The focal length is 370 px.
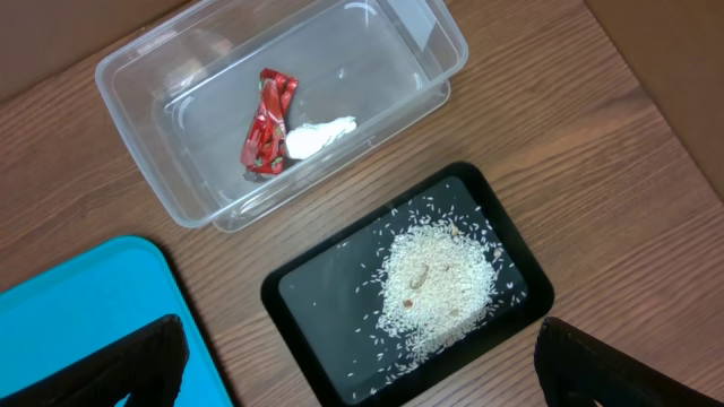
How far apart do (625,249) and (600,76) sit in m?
0.211

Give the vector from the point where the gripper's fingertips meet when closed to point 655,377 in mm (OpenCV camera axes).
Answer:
(52, -4, -32)

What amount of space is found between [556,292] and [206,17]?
47.8cm

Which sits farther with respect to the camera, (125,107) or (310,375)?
(310,375)

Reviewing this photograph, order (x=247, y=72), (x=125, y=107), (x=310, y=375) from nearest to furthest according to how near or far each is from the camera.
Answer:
(x=125, y=107), (x=310, y=375), (x=247, y=72)

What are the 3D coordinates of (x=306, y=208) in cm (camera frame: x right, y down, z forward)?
(-6.2, 0.8, 43.3)

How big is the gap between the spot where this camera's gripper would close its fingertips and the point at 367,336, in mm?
344

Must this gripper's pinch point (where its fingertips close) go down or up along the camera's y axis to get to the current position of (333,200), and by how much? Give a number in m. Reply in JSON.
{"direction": "up", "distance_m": 0.036}

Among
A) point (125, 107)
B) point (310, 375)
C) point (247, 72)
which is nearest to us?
point (125, 107)

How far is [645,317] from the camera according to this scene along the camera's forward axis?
1.378 ft

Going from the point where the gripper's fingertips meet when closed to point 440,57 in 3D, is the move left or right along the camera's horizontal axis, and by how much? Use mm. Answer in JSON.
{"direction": "right", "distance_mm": 85}

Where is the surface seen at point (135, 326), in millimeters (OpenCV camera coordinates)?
(-258, 144, 420)

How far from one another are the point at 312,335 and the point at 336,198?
16.0 centimetres

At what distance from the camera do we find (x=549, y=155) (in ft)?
1.435

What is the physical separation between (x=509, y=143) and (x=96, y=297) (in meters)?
0.520

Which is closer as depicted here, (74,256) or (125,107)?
(125,107)

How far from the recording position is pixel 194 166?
0.432 meters

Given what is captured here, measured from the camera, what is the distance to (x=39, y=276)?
41.3 centimetres

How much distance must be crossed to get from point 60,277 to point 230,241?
0.200m

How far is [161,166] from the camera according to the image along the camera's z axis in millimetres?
354

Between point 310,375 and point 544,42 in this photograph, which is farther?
point 544,42

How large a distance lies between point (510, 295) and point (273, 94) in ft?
1.164

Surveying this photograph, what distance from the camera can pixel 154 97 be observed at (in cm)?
41.4

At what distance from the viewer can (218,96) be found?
1.433ft

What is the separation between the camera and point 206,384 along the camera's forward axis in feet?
1.354

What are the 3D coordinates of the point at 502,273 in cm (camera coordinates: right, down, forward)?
(16.6, 8.2, 42.1)

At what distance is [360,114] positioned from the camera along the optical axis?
1.433 feet
